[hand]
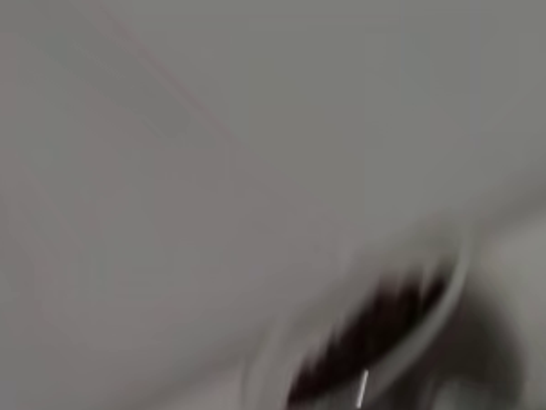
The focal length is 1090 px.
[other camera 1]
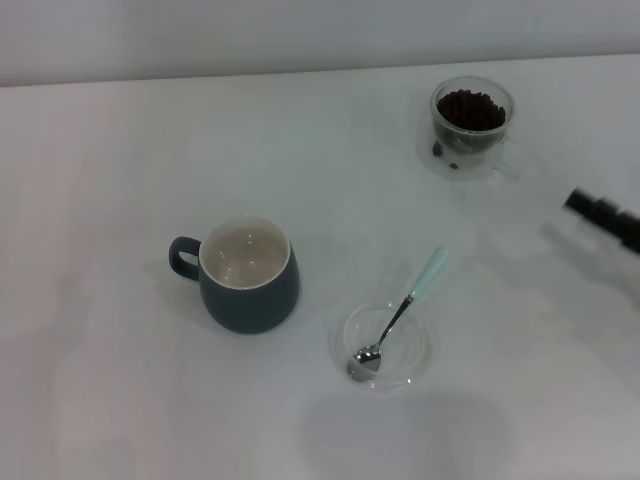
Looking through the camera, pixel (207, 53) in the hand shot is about 19.1 inches away.
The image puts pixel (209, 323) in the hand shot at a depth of 23.2 inches.
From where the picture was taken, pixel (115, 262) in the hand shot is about 22.7 inches away.
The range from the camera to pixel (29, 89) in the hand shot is 20.0 inches.
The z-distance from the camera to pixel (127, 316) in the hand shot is 23.4 inches.
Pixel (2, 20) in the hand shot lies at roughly 19.1 inches from the camera.
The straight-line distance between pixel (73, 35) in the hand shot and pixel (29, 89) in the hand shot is 1.5 inches.
